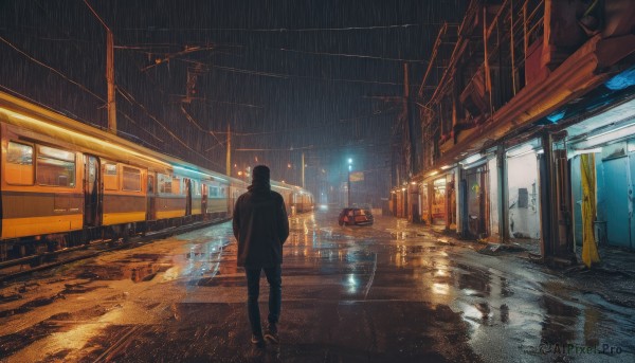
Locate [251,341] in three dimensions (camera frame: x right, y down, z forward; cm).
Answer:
(-73, 176, 387)

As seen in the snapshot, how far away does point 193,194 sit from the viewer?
826 inches

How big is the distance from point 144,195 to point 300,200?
115 ft

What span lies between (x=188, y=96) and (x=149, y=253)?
28.2 feet

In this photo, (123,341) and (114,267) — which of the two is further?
(114,267)

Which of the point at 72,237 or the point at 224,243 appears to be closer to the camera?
the point at 72,237

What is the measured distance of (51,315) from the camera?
4.84 m

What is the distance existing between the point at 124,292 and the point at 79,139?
625 cm

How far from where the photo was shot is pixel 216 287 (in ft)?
21.2

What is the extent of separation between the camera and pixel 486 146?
11836mm

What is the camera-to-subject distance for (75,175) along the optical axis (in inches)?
388

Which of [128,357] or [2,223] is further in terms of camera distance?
[2,223]

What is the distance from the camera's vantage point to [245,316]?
4.72m

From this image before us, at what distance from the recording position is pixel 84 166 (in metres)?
10.3

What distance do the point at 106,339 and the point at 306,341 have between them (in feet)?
7.44

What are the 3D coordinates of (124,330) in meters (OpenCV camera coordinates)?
(-2.32, 1.79, 4.22)

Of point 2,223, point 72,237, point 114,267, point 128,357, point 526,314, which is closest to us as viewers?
point 128,357

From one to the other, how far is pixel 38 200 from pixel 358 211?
1803cm

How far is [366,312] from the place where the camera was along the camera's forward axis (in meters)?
4.84

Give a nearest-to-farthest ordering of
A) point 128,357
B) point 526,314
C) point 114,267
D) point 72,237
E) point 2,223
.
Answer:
point 128,357
point 526,314
point 2,223
point 114,267
point 72,237

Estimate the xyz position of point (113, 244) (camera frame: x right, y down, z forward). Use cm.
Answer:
(-722, 225, 1243)

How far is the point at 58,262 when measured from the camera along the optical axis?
8.59 m

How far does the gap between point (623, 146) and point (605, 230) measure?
2663 millimetres
